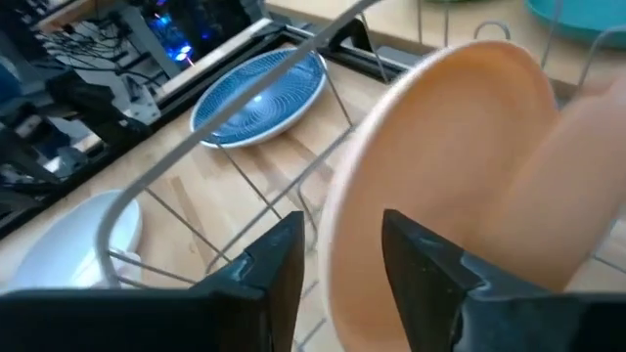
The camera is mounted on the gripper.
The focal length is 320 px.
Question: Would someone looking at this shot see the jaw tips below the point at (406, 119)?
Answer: yep

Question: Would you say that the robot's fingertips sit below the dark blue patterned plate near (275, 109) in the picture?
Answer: yep

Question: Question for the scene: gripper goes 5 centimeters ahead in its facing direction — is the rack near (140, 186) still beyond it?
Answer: yep

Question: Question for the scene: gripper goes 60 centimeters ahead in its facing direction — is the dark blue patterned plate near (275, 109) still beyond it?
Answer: nope

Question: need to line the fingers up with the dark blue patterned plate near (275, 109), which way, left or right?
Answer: left

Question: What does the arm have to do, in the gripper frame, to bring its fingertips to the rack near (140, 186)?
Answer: left 13.5 centimeters, down 3.1 centimeters and forward 11.4 centimeters

